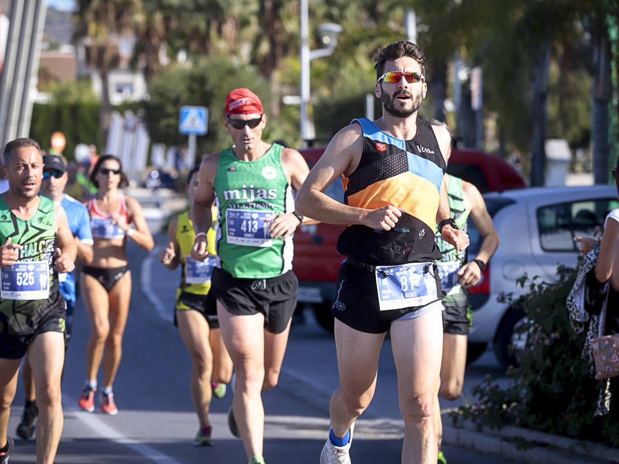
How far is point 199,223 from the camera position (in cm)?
1300

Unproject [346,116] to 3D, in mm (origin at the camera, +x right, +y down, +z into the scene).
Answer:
(1336, -4211, 79181)

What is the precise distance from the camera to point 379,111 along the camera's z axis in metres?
56.2

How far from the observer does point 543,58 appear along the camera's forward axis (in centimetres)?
3616

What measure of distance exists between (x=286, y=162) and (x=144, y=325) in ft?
48.5

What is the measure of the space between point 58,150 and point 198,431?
39.1 meters

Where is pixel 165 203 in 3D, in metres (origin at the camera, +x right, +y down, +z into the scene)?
(-5.33, -1.04, 79.91)

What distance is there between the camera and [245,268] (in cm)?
1227

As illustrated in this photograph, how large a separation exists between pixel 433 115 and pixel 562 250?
109ft

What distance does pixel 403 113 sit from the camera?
387 inches

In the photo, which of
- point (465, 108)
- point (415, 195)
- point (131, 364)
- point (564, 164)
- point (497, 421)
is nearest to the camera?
point (415, 195)

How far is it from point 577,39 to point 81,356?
13.5 m

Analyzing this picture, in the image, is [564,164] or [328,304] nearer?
[328,304]

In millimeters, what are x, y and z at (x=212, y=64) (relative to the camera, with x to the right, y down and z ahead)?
(-3485, -5984, 77460)

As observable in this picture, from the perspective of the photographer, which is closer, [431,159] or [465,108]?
[431,159]

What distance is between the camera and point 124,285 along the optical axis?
17.2 m

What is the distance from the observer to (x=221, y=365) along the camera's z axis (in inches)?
622

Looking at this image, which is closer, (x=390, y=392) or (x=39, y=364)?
(x=39, y=364)

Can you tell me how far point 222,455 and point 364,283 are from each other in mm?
4424

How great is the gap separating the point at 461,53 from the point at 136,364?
944 inches

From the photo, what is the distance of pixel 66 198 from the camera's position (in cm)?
1527

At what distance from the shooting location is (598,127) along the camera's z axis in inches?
1279

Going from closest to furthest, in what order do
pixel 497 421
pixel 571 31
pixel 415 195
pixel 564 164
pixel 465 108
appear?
pixel 415 195
pixel 497 421
pixel 571 31
pixel 465 108
pixel 564 164
